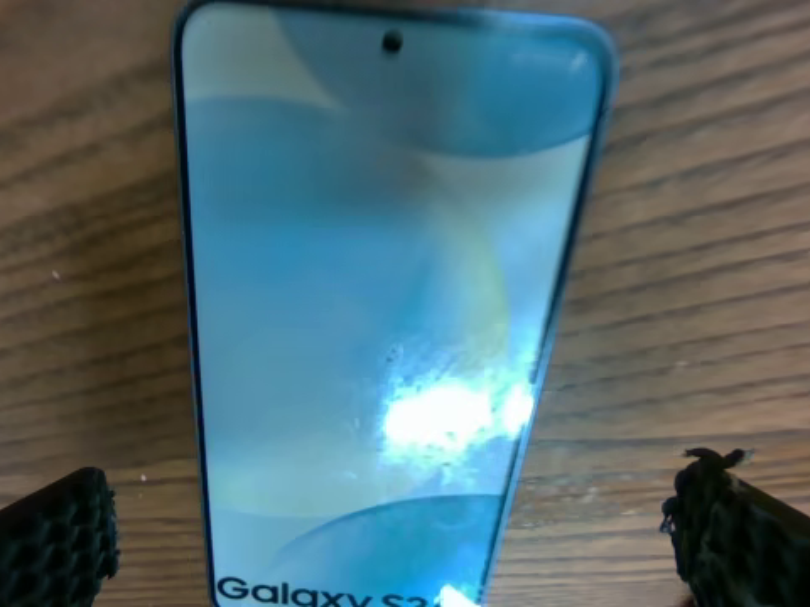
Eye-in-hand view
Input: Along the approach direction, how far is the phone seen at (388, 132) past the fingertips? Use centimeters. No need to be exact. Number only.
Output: 3
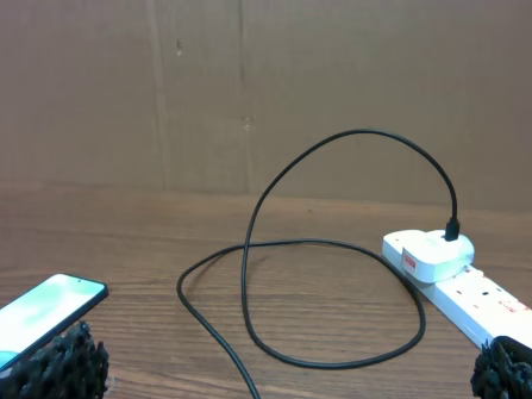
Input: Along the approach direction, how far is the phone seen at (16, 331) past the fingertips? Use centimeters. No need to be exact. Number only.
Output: 20
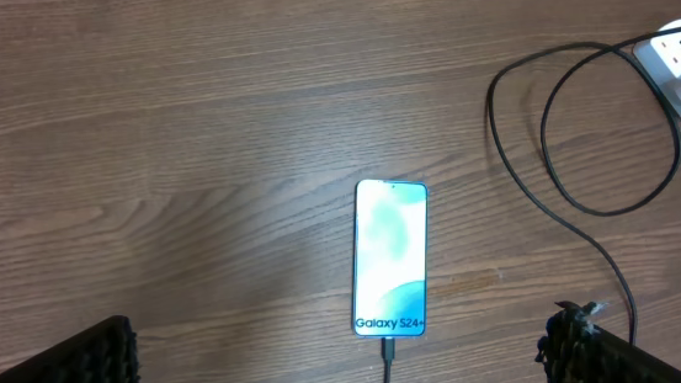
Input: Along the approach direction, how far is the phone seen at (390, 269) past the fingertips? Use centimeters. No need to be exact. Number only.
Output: 27
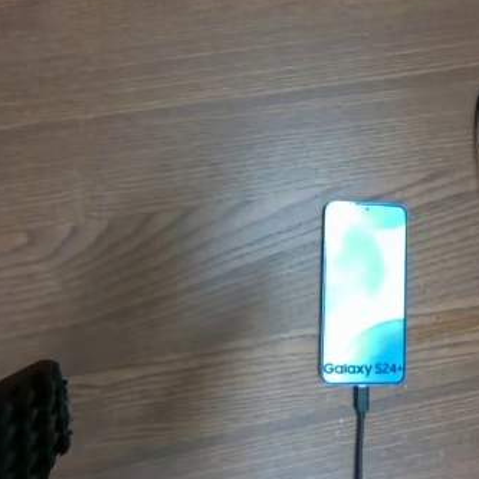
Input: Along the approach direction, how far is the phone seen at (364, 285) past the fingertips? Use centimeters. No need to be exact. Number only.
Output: 27
